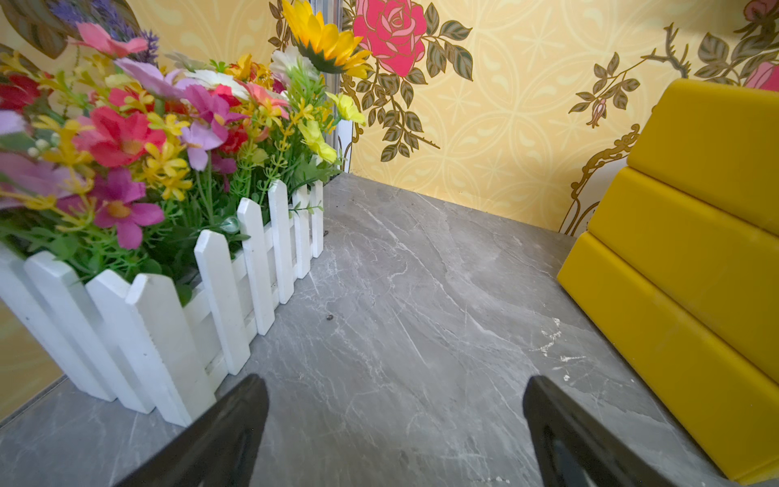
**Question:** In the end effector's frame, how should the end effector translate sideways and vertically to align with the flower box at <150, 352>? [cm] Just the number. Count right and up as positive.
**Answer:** [-12.0, -2.1]

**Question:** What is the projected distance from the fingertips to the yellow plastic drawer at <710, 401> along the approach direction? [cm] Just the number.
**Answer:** 6.8

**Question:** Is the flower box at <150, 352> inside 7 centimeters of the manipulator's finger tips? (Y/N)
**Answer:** N.

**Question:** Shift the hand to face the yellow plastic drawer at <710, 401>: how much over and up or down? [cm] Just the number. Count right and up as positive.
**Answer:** [24.1, -11.0]

